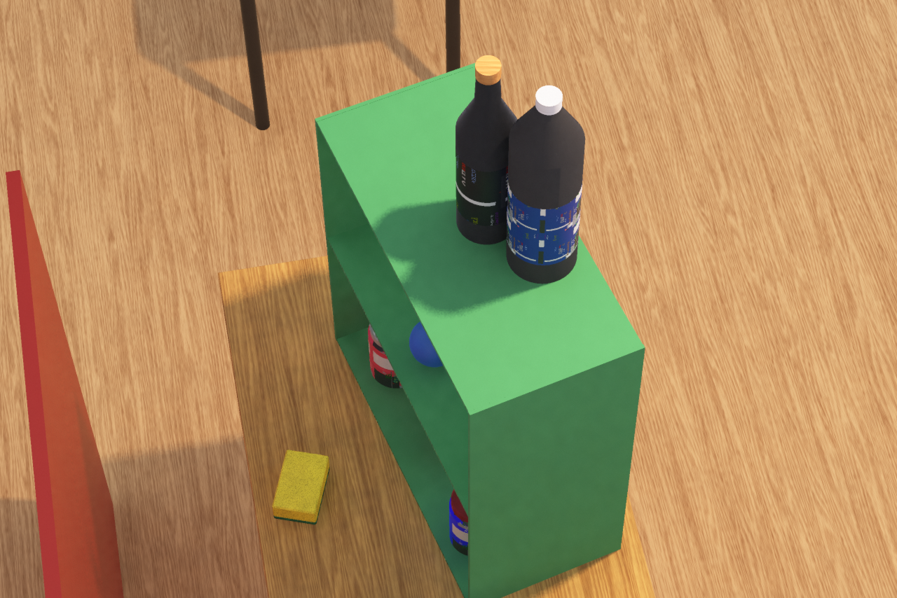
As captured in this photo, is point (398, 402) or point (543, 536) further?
point (398, 402)

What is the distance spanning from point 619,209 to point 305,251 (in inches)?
23.87

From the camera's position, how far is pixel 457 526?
3.04 metres

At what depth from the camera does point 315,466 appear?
3.15m

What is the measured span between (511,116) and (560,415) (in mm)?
380

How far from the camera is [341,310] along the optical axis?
3.25 m

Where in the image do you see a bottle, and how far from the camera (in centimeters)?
(544, 190), 257.1 centimeters

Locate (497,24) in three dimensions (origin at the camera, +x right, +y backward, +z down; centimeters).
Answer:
(10.1, -452.9, -55.8)

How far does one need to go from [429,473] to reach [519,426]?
1.632 ft

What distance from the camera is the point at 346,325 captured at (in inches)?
129.49

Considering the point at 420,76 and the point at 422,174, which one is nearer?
the point at 422,174

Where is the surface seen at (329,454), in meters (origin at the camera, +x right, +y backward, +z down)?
(-0.171, -3.203, 0.224)

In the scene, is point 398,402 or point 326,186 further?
point 398,402

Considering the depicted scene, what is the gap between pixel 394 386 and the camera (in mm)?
3247

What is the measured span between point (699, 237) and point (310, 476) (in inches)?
52.37

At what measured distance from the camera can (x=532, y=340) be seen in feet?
8.81

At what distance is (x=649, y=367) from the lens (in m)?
4.07

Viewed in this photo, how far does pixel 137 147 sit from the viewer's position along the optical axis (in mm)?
4362
